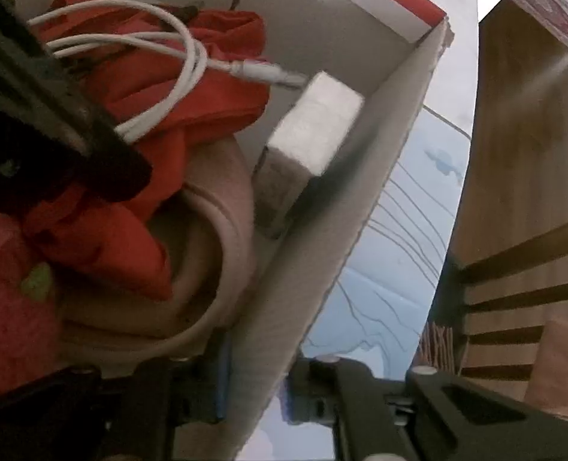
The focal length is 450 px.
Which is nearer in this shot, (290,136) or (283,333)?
(283,333)

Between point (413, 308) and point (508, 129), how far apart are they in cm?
150.1

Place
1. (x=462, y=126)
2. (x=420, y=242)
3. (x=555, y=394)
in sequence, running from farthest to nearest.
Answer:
(x=555, y=394) > (x=462, y=126) > (x=420, y=242)

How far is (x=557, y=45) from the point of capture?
194.2 centimetres

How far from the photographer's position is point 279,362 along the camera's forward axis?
0.112 metres

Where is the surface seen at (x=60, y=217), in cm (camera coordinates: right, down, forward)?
(-6.6, -0.4, 12.0)

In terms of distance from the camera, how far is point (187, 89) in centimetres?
15.3

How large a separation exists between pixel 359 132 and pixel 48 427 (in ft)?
0.589

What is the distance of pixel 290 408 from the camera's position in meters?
0.101

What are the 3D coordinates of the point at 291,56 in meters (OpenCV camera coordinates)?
(0.005, -0.106, 0.255)

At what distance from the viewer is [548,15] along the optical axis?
1983 mm

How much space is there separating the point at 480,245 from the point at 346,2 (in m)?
1.177

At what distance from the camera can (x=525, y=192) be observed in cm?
140.0

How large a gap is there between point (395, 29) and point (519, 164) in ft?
4.838

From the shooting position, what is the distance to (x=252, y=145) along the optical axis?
252mm

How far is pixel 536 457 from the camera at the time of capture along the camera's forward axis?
0.050 metres

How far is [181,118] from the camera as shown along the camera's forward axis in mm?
157

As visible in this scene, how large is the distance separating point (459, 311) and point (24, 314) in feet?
2.129

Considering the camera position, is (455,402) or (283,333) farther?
(283,333)

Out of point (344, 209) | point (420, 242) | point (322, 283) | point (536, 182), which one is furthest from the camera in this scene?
point (536, 182)

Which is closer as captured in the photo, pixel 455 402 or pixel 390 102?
pixel 455 402

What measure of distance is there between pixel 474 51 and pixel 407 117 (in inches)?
11.07

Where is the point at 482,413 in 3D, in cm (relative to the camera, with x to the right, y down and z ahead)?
(3.6, 3.3, 7.0)
